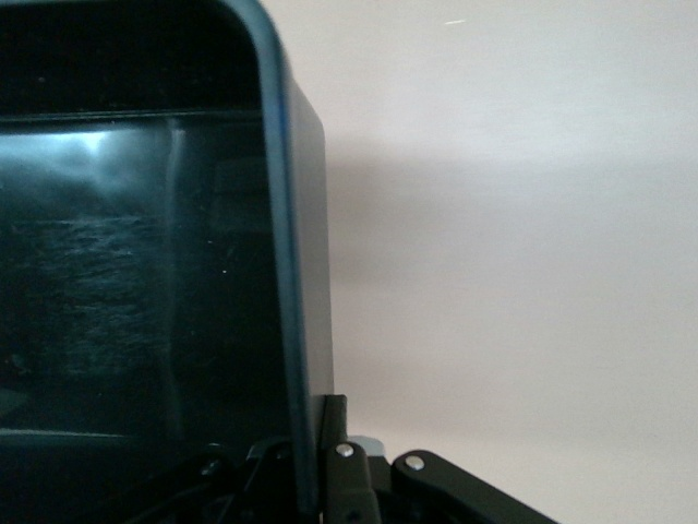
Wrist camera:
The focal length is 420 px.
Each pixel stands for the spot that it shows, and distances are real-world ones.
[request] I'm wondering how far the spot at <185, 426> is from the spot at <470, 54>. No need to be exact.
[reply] 35 cm.
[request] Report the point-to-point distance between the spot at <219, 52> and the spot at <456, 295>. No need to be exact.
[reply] 35 cm.
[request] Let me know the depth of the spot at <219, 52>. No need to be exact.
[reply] 10 cm.
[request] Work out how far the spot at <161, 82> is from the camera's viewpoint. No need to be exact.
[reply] 13 cm.
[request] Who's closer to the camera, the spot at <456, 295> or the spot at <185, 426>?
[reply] The spot at <185, 426>.
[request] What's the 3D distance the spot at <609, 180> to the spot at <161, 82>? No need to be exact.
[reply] 37 cm.
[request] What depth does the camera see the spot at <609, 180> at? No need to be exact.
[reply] 36 cm.
